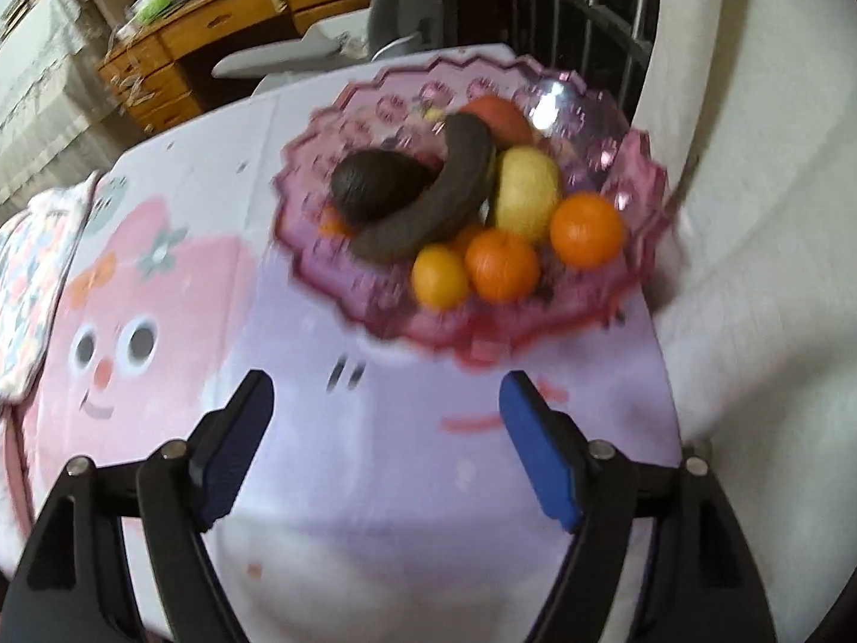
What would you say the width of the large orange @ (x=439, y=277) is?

around 32 mm

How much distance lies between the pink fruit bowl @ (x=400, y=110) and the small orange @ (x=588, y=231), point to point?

around 207 mm

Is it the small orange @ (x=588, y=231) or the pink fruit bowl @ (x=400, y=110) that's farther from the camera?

the pink fruit bowl

